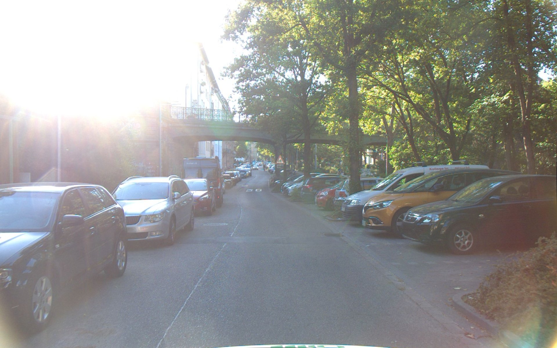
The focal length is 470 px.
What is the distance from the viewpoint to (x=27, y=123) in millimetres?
19222

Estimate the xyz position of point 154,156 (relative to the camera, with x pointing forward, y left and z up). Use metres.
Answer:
(39.08, 10.73, 1.18)

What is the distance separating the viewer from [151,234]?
9.76 m

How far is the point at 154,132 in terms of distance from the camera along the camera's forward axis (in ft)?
128

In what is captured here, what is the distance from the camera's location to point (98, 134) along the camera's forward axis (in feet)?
64.1

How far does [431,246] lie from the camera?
396 inches

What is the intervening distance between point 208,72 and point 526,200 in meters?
73.2

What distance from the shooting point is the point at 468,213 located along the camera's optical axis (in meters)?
9.04

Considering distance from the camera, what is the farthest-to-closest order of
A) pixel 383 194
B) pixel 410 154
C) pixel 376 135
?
1. pixel 376 135
2. pixel 410 154
3. pixel 383 194

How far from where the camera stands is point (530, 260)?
4.88 meters

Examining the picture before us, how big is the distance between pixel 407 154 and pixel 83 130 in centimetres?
2755

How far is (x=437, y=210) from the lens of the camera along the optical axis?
933cm

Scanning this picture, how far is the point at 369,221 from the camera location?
40.1ft

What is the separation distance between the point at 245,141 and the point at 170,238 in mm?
51252

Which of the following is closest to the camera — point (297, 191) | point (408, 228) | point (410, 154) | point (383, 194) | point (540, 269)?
point (540, 269)

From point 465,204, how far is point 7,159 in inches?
520

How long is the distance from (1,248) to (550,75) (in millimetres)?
39811

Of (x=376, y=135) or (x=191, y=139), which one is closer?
(x=191, y=139)

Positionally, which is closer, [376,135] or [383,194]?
[383,194]

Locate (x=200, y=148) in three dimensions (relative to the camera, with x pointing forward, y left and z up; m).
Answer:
(67.08, 11.75, 3.03)

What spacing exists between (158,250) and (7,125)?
26.7 ft

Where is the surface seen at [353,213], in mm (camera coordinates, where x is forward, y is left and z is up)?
(14265, -2141, -1223)

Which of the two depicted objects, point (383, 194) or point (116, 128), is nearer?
point (383, 194)
